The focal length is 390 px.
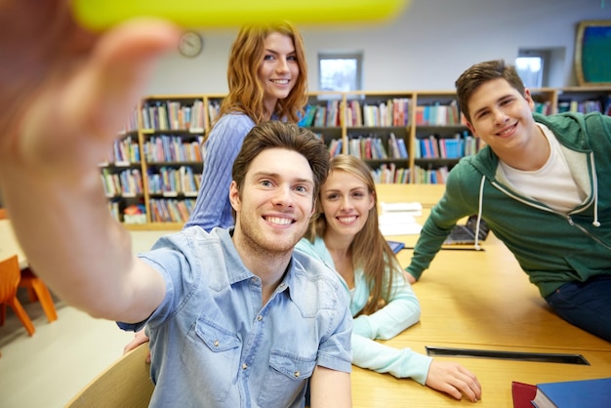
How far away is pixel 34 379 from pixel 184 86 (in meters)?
3.72

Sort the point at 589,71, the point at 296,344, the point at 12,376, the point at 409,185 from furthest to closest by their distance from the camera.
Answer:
the point at 589,71, the point at 409,185, the point at 12,376, the point at 296,344

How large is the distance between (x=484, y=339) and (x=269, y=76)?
106 cm

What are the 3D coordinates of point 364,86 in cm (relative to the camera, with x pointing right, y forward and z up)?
(73, 477, 145)

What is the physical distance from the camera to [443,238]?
1.60m

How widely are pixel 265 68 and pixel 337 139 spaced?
3.61 metres

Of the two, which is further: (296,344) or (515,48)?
(515,48)

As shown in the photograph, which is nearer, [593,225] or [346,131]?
[593,225]

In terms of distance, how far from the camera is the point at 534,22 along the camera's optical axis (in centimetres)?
448

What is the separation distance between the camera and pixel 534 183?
4.37 ft

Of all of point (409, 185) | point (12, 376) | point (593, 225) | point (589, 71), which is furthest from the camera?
point (589, 71)

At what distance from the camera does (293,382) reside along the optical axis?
89 cm

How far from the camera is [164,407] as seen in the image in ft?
2.65

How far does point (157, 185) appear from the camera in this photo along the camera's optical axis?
479 cm

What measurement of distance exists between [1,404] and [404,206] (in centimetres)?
251

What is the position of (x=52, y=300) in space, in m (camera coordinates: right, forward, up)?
(-1.89, 2.89, -0.72)

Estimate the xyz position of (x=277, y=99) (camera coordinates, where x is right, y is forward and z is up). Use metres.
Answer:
(-0.10, 1.41, 0.38)

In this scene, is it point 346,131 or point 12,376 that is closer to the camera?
point 12,376

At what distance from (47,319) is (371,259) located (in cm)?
254

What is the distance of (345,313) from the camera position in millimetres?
982

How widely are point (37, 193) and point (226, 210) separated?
95 centimetres

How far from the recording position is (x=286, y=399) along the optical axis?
91 centimetres

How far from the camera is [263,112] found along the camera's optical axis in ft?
4.36
